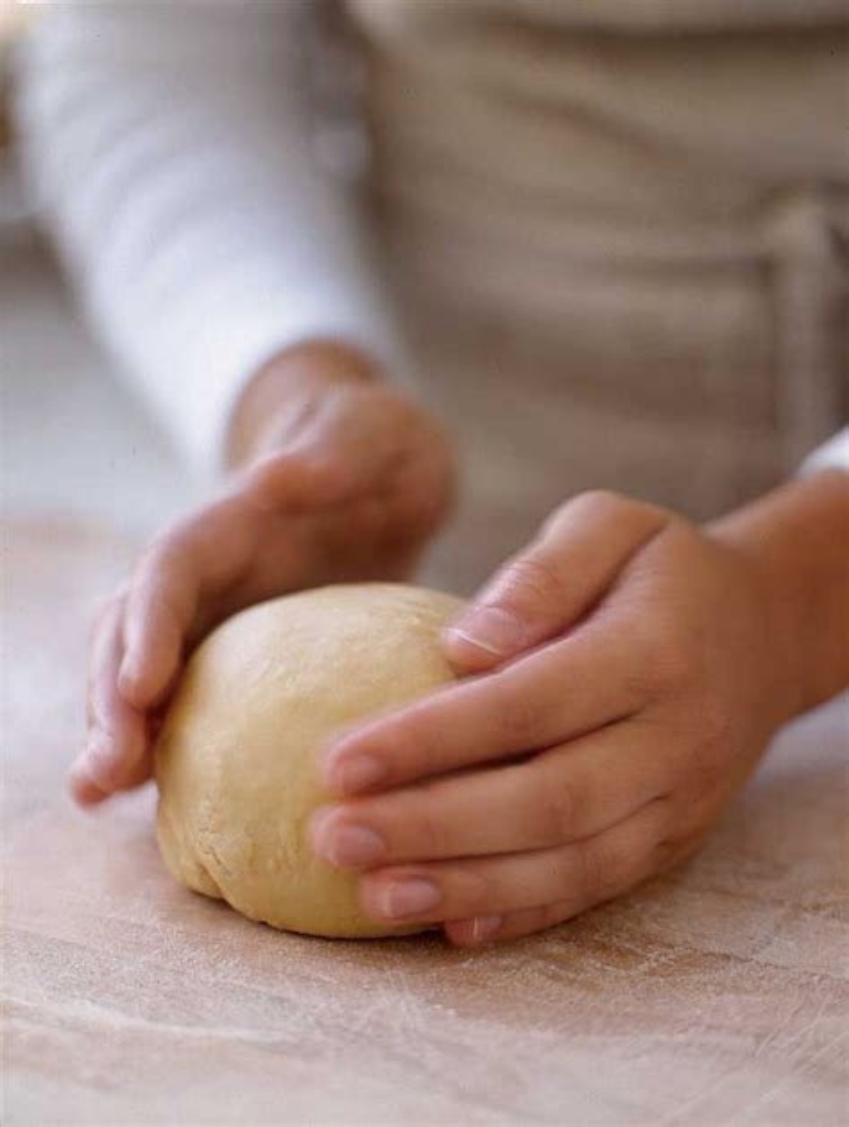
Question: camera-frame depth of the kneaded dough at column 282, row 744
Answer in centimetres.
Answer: About 70.2 centimetres.

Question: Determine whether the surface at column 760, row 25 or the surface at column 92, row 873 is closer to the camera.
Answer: The surface at column 92, row 873.

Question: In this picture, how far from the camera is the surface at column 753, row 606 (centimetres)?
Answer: About 75.5 centimetres.

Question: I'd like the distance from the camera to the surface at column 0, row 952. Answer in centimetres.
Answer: About 69.8 centimetres.

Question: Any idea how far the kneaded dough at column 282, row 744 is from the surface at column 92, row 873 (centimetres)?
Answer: About 9.2 centimetres.

